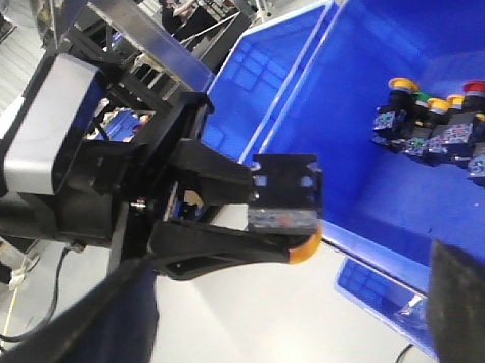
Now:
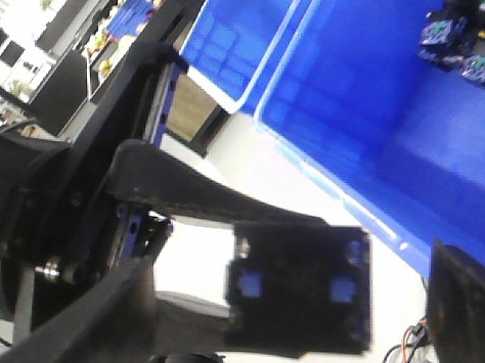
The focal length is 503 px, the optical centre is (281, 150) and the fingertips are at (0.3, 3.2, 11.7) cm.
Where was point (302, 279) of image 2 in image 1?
[286, 178]
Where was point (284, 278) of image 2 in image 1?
[278, 177]
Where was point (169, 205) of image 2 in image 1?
[208, 171]
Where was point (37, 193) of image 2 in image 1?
[134, 161]
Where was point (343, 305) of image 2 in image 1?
[306, 187]
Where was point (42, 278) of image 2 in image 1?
[134, 209]
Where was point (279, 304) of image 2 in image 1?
[275, 188]
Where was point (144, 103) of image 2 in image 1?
[187, 127]
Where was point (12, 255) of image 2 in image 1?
[120, 192]
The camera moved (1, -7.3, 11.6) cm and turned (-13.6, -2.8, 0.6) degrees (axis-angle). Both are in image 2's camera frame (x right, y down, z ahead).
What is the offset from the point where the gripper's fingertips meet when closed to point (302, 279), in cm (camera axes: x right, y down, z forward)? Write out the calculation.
Same point in image 1: (286, 178)
Lens distortion: small
With the camera's turn undone = (286, 178) rotated by (13.6, 2.8, -0.6) degrees = (311, 57)
Parallax in y = 57 - 279 = -222 px
Pixels from centre = 57 - 150 = -93 px
Depth = (focal length × move down - pixels from centre × move ahead) / parallax = (503 × (-7.3) - (-93) × 11.6) / (-222) = (-3671.9 - (-1078.8)) / (-222) = -2593.1 / (-222) = 11.7 cm
Right of the camera = (x - centre x) × depth / focal length = (302 - 281) × 11.7 / 503 = 0.5 cm
Down from the camera = (y - centre y) × depth / focal length = (279 - 150) × 11.7 / 503 = 3.0 cm
From the fingertips = (right, down, depth) - fingertips = (0.5, 3.0, 11.7) - (0.3, 3.2, 11.7) = (0.2, -0.2, 0.0) cm
Between the fingers? yes
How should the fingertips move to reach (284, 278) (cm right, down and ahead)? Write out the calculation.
Same point in image 1: (278, 177)
Lens distortion: small
With the camera's turn undone = (278, 177) rotated by (13.6, 2.8, -0.6) degrees = (303, 56)
Parallax in y = 56 - 278 = -222 px
Pixels from centre = 56 - 150 = -94 px
Depth = (focal length × move down - pixels from centre × move ahead) / parallax = (503 × (-7.3) - (-94) × 11.6) / (-222) = (-3671.9 - (-1090.4)) / (-222) = -2581.5 / (-222) = 11.6 cm
Right of the camera = (x - centre x) × depth / focal length = (284 - 281) × 11.6 / 503 = 0.1 cm
Down from the camera = (y - centre y) × depth / focal length = (278 - 150) × 11.6 / 503 = 3.0 cm
From the fingertips = (right, down, depth) - fingertips = (0.1, 3.0, 11.6) - (0.3, 3.2, 11.7) = (-0.2, -0.2, -0.1) cm
Between the fingers? yes
